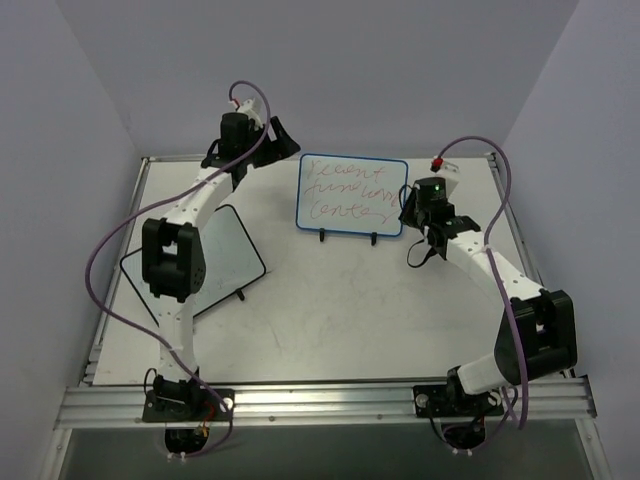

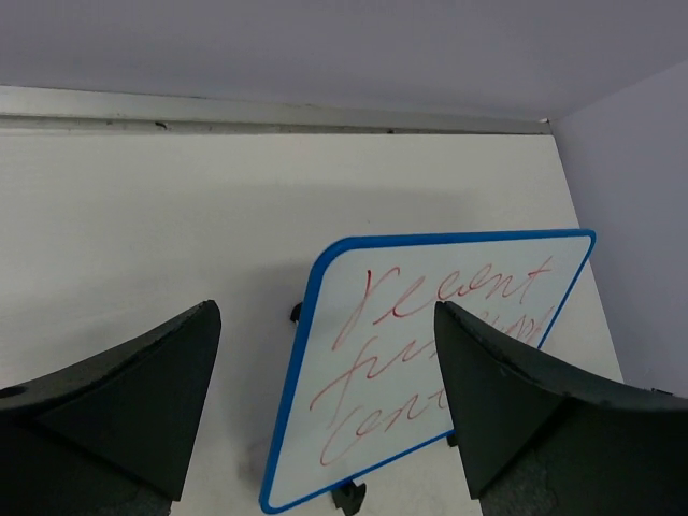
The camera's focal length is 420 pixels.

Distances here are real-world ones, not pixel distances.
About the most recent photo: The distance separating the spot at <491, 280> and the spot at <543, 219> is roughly 37.6 centimetres.
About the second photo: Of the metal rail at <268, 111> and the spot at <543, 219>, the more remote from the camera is the spot at <543, 219>.
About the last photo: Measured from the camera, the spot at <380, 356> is 26.7 centimetres away.
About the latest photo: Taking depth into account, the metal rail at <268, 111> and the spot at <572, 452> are 38.3 centimetres apart.
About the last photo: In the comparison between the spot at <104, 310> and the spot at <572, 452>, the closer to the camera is the spot at <572, 452>.
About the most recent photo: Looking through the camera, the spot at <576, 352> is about 60.3 centimetres away.
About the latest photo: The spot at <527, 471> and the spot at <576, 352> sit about 61.5 centimetres from each other.
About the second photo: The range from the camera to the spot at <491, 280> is 30.2 centimetres.
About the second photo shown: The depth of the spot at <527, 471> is 7.7 centimetres.
